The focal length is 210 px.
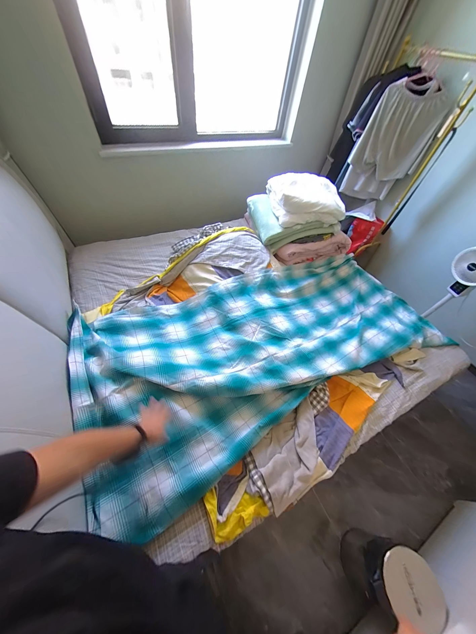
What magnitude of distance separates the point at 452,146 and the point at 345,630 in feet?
7.876

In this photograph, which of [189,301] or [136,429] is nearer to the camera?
[136,429]

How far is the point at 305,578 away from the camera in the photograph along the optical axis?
890 mm

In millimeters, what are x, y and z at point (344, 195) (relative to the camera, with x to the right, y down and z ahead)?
(929, -1064, 1821)

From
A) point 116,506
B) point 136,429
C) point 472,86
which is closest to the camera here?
point 136,429

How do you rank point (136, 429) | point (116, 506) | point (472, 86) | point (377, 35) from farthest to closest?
point (377, 35) > point (472, 86) > point (116, 506) > point (136, 429)

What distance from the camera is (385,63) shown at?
141.0 cm

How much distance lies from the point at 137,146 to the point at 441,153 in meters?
1.899

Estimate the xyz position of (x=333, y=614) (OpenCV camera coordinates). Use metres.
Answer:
(0.367, 1.144, 0.803)

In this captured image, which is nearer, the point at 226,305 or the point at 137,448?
the point at 137,448

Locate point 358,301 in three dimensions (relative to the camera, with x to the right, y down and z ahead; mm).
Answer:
(752, -97, 1298)

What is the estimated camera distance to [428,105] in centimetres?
128.6

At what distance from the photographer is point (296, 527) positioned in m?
1.042

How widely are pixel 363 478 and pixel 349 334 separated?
2.669ft

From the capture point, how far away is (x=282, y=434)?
0.856 metres

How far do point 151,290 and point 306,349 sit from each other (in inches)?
36.22

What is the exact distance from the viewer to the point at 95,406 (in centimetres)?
72.6

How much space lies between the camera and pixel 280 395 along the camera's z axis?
0.922 metres

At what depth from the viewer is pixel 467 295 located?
137.9cm

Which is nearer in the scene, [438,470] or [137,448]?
[137,448]

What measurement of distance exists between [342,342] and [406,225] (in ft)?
3.882

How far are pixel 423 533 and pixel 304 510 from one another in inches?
21.10

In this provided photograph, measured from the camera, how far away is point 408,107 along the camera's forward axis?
51.21 inches
